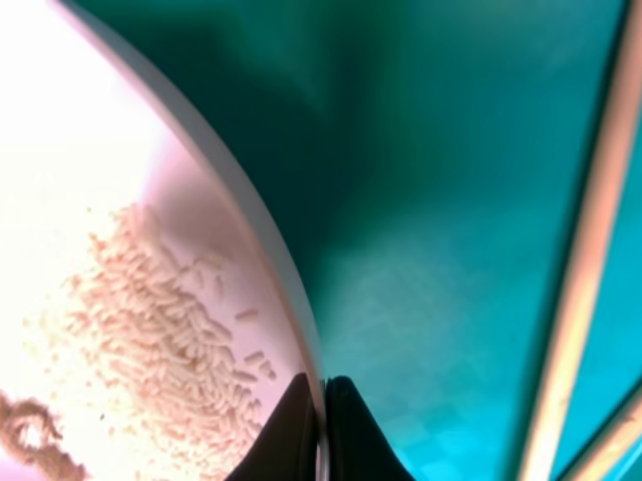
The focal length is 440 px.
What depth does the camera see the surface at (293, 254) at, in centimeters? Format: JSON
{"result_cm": 12.1}

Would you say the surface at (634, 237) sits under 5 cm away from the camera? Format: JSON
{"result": false}

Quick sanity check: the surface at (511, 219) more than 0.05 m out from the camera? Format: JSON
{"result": true}

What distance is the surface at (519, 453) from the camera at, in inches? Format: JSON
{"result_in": 5.6}

